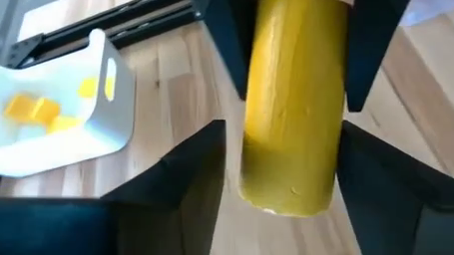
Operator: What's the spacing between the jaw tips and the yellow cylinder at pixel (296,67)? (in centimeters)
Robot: 3.3
